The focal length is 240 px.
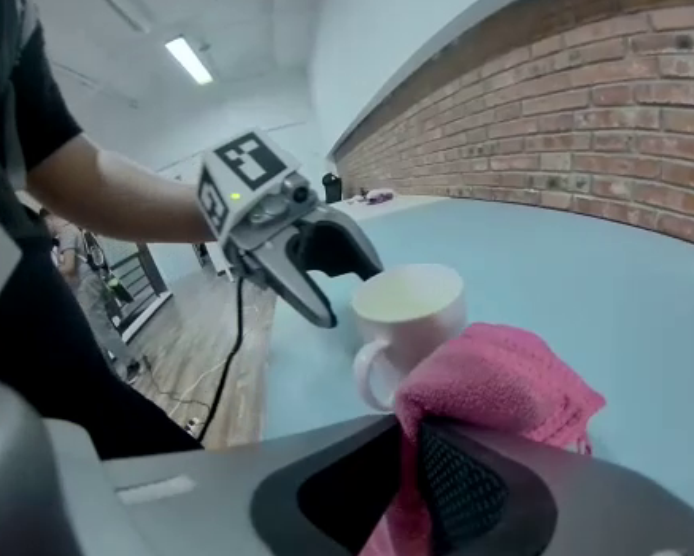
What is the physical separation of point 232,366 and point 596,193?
210.5 cm

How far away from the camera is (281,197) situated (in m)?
0.227

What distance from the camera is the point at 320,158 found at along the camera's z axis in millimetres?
3807

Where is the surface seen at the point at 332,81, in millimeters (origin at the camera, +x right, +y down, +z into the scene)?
(-229, -1833, 1991)

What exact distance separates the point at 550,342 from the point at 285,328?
336 mm

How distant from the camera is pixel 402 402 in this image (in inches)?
3.78

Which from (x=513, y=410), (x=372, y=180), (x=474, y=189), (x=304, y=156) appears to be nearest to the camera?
(x=513, y=410)

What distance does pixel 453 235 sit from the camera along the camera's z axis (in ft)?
1.709

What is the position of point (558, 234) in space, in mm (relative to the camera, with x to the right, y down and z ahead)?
(430, -104, 374)

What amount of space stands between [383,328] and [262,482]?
0.108 metres

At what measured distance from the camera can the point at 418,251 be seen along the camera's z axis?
18.95 inches

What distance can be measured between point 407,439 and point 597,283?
326mm

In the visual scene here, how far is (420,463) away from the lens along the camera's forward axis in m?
0.086

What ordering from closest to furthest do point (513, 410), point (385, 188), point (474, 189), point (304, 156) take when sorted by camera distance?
point (513, 410)
point (474, 189)
point (385, 188)
point (304, 156)

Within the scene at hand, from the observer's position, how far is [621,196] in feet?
1.038

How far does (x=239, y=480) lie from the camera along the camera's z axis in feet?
0.162

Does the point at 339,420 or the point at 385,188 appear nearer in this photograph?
the point at 339,420

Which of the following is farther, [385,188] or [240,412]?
[385,188]

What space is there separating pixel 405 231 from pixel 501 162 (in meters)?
0.450

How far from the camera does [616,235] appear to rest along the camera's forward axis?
0.951 ft

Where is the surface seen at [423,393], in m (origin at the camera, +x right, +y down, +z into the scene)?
(0.031, 0.049, 0.091)

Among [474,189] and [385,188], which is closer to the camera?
[474,189]

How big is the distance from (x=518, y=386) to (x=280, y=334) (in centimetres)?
31.5
